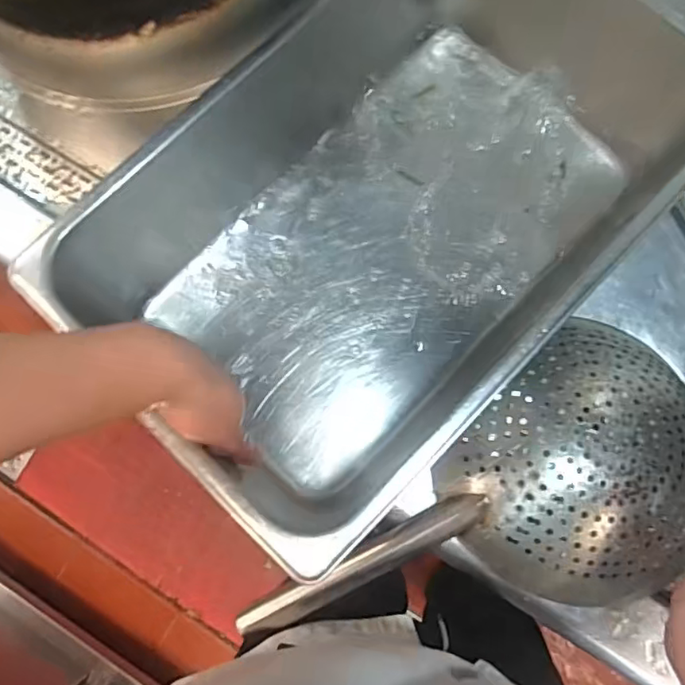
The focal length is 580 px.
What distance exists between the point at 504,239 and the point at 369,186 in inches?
5.78

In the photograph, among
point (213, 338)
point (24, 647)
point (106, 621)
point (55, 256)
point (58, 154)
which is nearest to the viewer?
point (55, 256)

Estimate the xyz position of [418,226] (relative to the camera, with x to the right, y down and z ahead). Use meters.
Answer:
(0.076, -0.115, 0.586)

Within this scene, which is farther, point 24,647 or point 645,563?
point 24,647

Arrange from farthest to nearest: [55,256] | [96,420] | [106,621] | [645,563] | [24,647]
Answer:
1. [106,621]
2. [24,647]
3. [645,563]
4. [55,256]
5. [96,420]

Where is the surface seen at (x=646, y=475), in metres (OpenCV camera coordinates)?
(0.245, 0.108, 0.466)

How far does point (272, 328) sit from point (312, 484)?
0.511 ft

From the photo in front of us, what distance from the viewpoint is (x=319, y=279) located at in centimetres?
58.0

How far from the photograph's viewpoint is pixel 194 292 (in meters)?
0.573

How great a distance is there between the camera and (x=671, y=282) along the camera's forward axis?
0.584 metres

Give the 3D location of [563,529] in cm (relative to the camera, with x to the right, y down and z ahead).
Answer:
(17.9, 15.3, 46.7)

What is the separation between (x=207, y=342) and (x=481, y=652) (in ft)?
2.442

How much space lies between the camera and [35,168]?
0.674m

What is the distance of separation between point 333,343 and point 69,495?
115.6 centimetres

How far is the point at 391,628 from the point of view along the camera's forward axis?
0.571 meters

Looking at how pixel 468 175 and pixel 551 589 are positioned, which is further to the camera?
pixel 468 175

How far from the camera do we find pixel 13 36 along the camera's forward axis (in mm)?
628

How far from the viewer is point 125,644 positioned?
132.7 centimetres

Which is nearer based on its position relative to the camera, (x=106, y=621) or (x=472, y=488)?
(x=472, y=488)

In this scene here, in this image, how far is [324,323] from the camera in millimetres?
568

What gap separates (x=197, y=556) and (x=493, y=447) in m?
1.085

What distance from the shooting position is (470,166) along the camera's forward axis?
0.599 m

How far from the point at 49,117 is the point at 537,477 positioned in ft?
2.159
